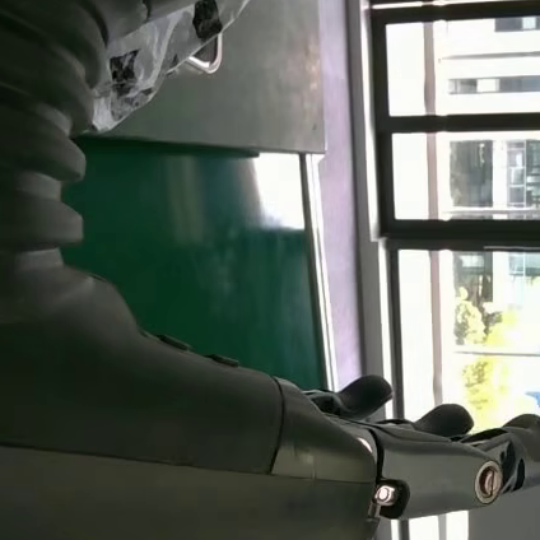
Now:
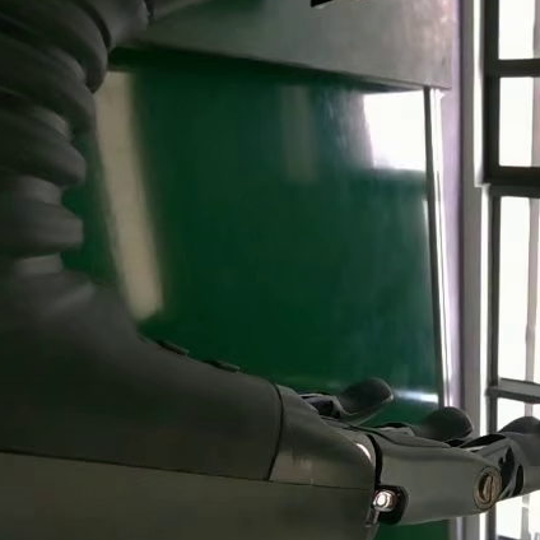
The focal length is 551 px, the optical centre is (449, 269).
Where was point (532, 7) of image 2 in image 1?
[422, 66]
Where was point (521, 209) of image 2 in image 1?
[421, 260]
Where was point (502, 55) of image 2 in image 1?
[393, 112]
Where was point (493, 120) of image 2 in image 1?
[387, 175]
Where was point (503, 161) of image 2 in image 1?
[399, 214]
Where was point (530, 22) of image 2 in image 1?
[420, 80]
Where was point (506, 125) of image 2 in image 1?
[400, 179]
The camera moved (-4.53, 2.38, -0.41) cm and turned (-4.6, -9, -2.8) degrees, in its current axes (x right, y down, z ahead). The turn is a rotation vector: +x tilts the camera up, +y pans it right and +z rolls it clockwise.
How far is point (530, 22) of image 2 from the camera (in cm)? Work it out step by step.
Same point in image 1: (420, 80)
Lens distortion: small
With the camera's turn undone = (420, 80) rotated by (4.6, 9, 2.8) degrees = (518, 29)
Shift in x = 518 - 530 = -12 px
Pixels from centre = 518 - 449 = 69 px
Depth = (focal length * move right - pixels from centre * move ahead) / shift = (551 * (-4.53) - 69 * (-0.41)) / (-12) = (-2496.03 - (-28.29)) / (-12) = -2467.74 / (-12) = 205.6 cm
